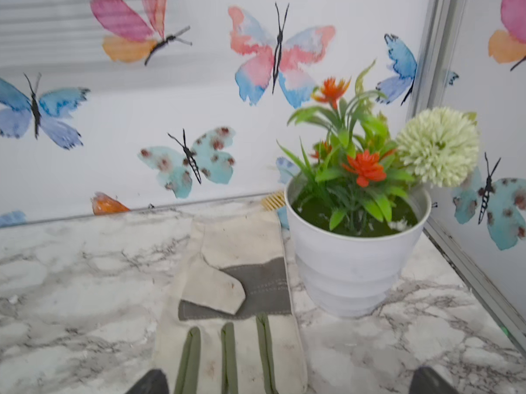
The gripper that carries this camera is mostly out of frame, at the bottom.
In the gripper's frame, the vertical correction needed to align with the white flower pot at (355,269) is 5.9 cm down.
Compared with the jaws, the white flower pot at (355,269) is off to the right.
